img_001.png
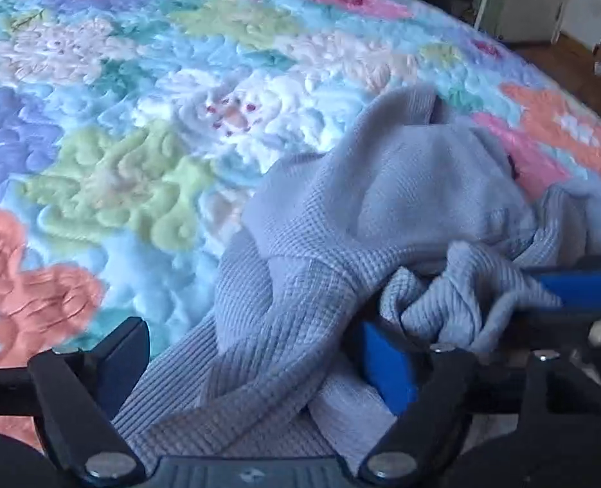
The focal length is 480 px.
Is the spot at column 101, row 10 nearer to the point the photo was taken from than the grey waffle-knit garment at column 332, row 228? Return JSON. {"result": false}
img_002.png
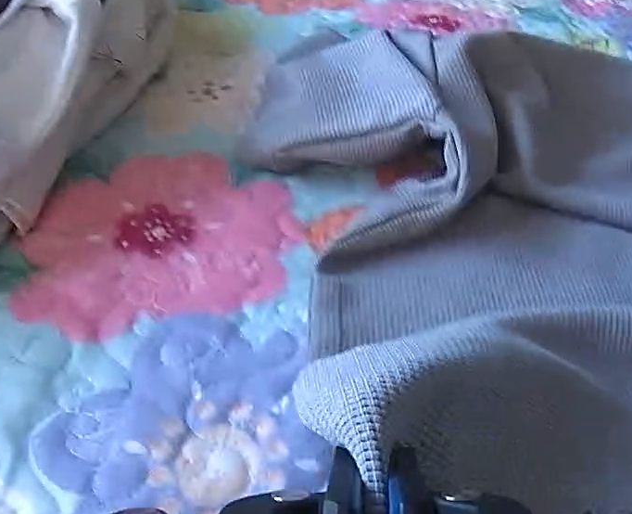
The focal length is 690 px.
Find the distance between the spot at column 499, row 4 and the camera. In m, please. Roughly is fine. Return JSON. {"result_m": 0.69}
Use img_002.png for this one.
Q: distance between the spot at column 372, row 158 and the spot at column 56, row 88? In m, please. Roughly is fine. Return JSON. {"result_m": 0.18}
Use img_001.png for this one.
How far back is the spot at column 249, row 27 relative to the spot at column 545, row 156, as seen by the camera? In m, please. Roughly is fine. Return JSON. {"result_m": 0.08}
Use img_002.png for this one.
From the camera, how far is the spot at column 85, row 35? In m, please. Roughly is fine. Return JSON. {"result_m": 0.36}
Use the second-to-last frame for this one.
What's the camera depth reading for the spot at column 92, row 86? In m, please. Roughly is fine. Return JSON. {"result_m": 0.35}
